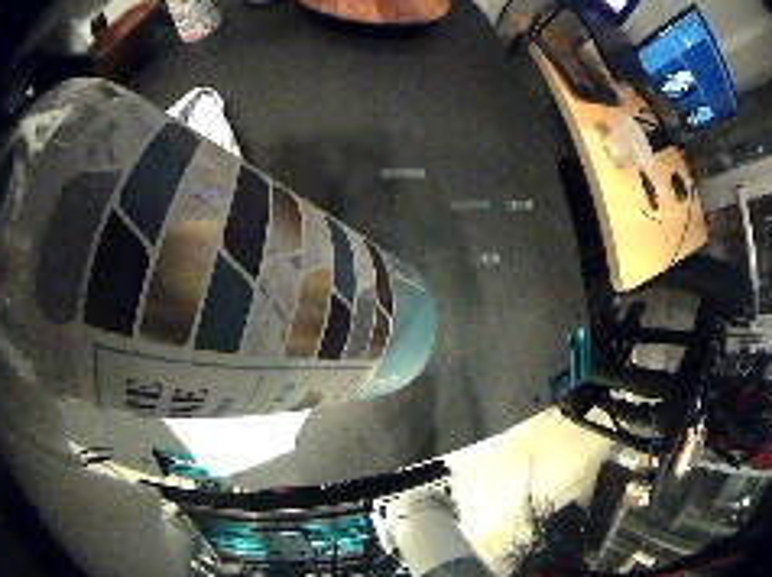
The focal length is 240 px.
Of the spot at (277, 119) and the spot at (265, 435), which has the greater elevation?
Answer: the spot at (265, 435)
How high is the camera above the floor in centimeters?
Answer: around 23.5 centimeters
